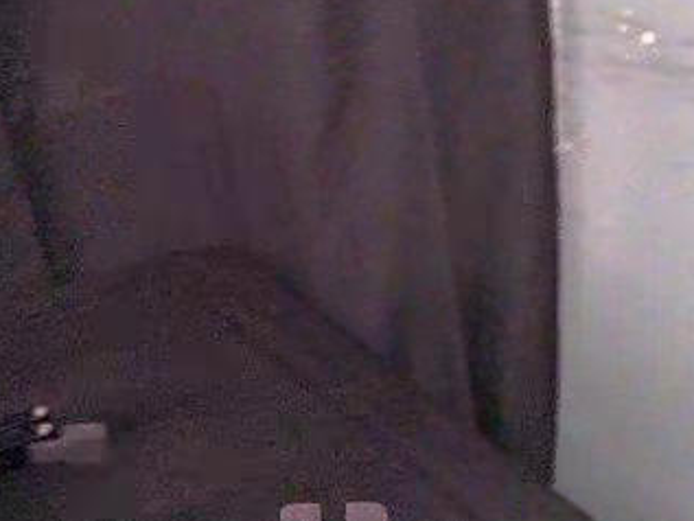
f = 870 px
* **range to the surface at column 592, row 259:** 84.1 cm
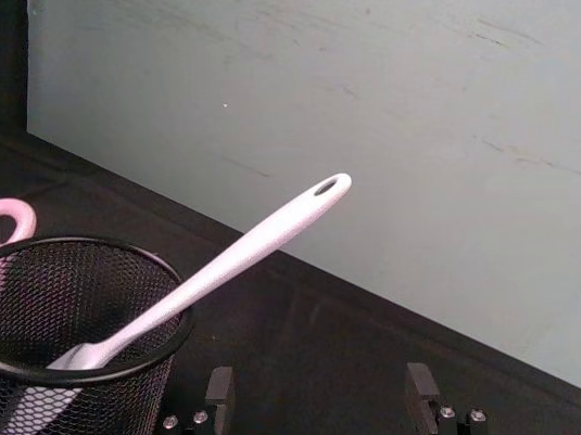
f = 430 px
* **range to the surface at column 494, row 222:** 66.6 cm
